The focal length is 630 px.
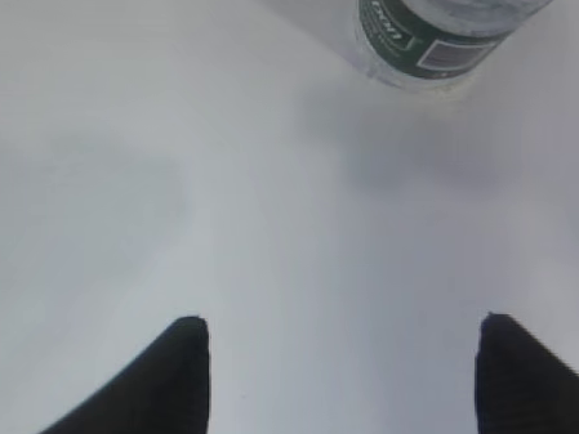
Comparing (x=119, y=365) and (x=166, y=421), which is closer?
(x=166, y=421)

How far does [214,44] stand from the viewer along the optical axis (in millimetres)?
271

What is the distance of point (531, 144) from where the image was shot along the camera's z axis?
0.271m

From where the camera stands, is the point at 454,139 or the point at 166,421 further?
the point at 454,139

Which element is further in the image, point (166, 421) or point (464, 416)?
point (464, 416)

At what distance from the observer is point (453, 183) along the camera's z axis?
27.0 cm

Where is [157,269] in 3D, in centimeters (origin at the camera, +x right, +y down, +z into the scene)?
(-5.4, 2.2, 26.7)

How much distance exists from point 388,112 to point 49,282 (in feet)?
0.514

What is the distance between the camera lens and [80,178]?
0.268 metres

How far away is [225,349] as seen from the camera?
265mm

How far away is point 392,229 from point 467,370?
6.7 centimetres

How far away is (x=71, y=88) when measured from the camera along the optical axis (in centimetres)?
26.9

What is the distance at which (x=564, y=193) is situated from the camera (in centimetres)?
27.0

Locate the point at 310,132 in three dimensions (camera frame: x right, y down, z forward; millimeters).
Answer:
(9, -36, 270)

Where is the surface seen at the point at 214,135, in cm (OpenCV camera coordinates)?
(-3.1, -3.4, 26.9)

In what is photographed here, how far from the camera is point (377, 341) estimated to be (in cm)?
26.6

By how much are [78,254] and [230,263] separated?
0.061 meters

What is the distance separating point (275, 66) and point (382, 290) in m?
0.106

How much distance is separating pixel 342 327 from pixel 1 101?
168 millimetres

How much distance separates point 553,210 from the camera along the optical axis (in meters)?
0.270
